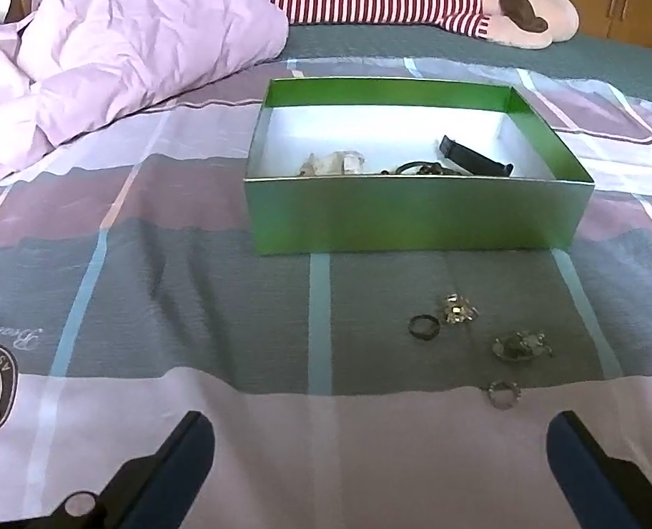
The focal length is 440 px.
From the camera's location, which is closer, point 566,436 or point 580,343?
point 566,436

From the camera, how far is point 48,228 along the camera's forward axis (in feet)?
1.25

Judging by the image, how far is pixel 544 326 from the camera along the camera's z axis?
0.29m

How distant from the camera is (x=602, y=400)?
0.24 metres

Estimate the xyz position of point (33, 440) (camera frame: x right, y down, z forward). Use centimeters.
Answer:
(-19.8, 11.0, 22.6)

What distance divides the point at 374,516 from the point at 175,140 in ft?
1.49

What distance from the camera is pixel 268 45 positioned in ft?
2.13

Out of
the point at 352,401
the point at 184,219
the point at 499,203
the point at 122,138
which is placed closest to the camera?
the point at 352,401

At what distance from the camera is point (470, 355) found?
275 millimetres

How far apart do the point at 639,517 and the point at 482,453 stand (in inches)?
7.17

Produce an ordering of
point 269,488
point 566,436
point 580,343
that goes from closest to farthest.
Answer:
point 566,436, point 269,488, point 580,343

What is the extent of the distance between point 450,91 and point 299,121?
0.17 m

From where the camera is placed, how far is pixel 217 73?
61.4 centimetres

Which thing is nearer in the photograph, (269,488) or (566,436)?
(566,436)

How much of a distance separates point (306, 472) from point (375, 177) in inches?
7.64

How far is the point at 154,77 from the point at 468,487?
23.19 inches

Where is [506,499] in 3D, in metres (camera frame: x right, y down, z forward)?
(0.097, 0.130, 0.203)

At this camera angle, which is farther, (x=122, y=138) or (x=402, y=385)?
(x=122, y=138)

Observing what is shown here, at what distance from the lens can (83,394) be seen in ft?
0.83

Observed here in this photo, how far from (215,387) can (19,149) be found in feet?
1.44

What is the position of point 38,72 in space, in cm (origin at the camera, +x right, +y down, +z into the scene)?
(-41.8, -27.8, 48.7)

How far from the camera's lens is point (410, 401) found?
0.829 feet

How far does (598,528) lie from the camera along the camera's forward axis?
0.07 m
